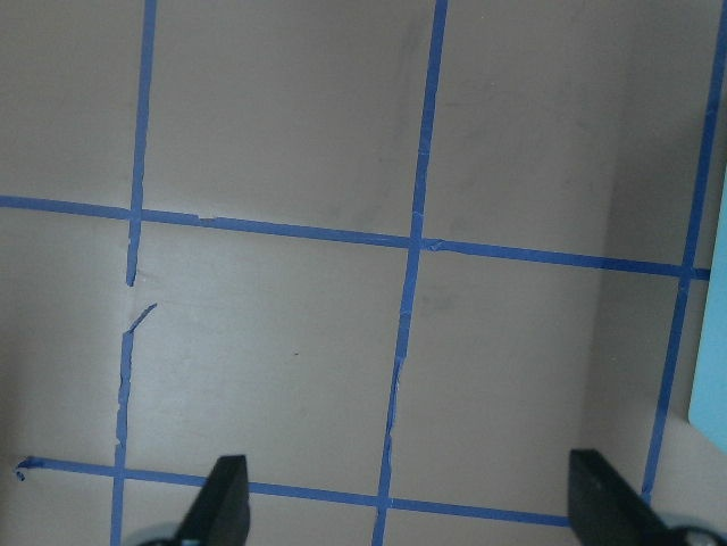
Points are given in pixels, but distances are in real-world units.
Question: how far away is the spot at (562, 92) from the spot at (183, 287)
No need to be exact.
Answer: about 37 centimeters

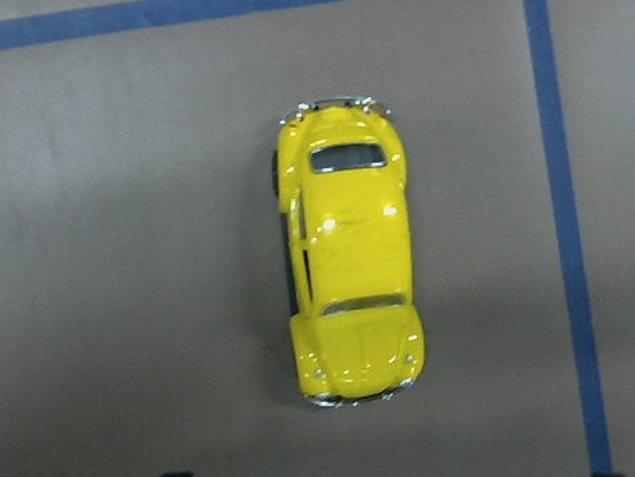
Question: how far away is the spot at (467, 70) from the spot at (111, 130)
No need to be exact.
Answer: about 14 centimeters

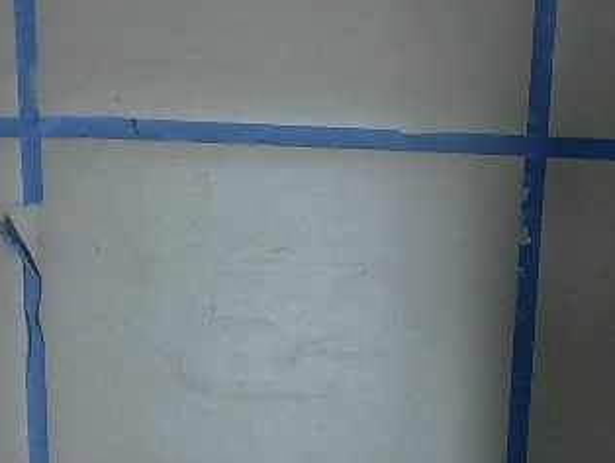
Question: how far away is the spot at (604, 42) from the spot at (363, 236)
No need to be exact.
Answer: about 14 centimeters

